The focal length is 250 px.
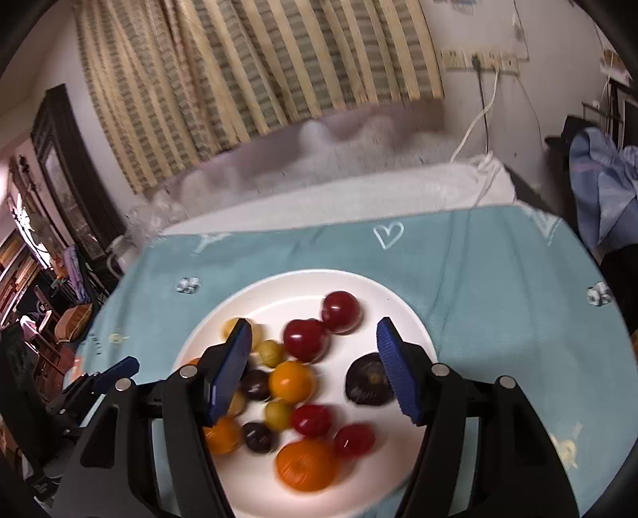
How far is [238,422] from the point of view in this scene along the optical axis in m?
0.184

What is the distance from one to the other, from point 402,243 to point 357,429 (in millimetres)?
225

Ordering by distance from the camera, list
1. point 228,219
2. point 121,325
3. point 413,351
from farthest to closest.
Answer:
point 228,219
point 121,325
point 413,351

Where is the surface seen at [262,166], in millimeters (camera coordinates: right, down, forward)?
(-225, -391, 961)

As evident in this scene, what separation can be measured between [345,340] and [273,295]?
3.92 inches

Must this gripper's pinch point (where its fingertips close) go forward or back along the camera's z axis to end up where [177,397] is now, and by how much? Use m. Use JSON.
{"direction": "back", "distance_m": 0.071}

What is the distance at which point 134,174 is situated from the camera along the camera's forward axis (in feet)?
3.139

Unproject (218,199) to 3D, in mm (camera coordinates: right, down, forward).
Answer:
(-466, -293, 1088)

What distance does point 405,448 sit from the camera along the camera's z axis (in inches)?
5.09

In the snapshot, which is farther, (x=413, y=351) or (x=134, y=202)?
(x=134, y=202)

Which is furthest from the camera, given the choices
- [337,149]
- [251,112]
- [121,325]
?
[337,149]

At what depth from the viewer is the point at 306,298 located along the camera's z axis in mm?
267

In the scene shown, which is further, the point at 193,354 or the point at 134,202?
the point at 134,202

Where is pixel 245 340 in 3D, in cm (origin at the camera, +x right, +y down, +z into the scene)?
(-3.3, 3.7, 10.6)

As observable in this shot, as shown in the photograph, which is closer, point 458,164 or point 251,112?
point 458,164

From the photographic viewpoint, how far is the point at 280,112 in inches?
27.45

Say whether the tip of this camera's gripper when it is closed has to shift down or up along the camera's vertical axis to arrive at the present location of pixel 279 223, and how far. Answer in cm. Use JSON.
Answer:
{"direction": "up", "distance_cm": 10.3}

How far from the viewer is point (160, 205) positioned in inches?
44.51

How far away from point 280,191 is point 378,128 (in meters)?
0.491

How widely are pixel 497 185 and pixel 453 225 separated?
0.430 ft

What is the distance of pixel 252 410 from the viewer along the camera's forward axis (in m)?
0.194

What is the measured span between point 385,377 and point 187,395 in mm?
147

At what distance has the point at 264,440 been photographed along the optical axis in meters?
0.152

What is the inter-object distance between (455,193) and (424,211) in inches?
2.68

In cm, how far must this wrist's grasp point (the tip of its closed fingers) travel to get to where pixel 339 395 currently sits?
9.9

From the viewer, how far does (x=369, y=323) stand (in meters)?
0.223

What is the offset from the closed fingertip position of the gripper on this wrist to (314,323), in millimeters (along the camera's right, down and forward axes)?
(-3, 19, 81)
